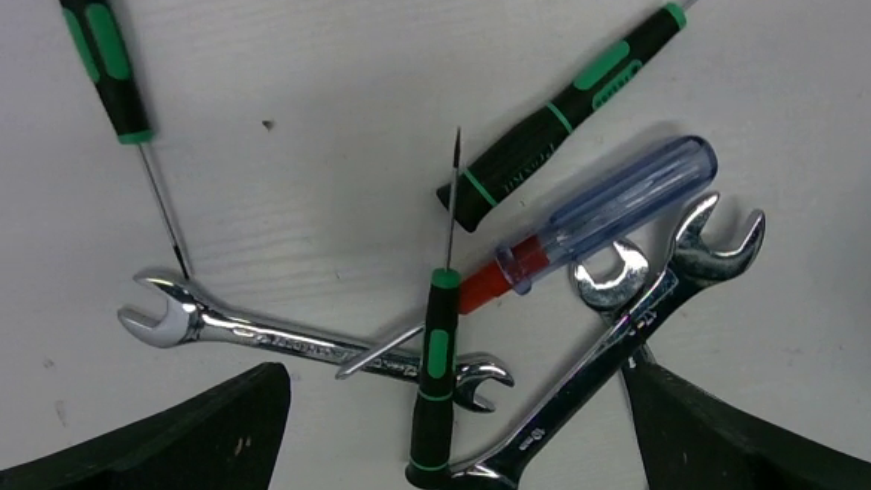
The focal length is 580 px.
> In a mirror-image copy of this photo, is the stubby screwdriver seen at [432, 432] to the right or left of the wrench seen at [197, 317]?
Left
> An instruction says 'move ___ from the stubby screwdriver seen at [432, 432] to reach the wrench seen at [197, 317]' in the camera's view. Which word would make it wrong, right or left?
Right
